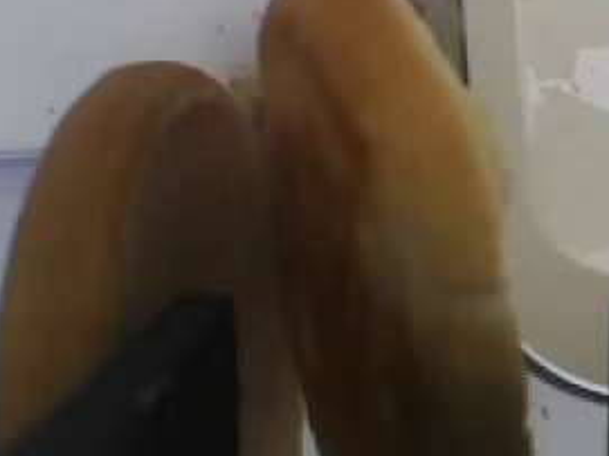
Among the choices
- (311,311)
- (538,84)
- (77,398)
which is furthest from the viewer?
(538,84)

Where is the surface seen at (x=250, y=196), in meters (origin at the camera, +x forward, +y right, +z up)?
(0.155, -0.007, 0.004)

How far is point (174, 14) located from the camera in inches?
7.31

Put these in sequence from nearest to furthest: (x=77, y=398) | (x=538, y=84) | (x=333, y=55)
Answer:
(x=77, y=398), (x=333, y=55), (x=538, y=84)

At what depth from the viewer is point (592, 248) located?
193mm

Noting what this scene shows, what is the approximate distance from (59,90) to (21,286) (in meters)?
0.08

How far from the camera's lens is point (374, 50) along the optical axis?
0.13 m

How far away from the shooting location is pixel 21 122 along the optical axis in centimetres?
19.8

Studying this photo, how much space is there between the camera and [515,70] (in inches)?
7.09

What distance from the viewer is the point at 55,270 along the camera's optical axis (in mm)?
120

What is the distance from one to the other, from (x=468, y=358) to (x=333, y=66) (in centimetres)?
3.9

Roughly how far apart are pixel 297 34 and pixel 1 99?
0.08 metres

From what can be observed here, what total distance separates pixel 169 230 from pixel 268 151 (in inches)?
1.35

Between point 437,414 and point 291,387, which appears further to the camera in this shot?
point 291,387

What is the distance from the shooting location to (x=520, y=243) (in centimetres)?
19.1

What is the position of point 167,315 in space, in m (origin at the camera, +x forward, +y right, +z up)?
(0.114, -0.014, -0.009)

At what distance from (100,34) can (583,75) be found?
82mm

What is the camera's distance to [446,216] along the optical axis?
0.12m

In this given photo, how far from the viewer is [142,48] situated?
189mm

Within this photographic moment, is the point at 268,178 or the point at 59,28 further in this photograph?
the point at 59,28

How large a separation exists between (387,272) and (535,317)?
0.07 metres

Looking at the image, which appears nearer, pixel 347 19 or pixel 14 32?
pixel 347 19

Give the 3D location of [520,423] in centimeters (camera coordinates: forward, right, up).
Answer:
(11.5, 2.2, -2.0)
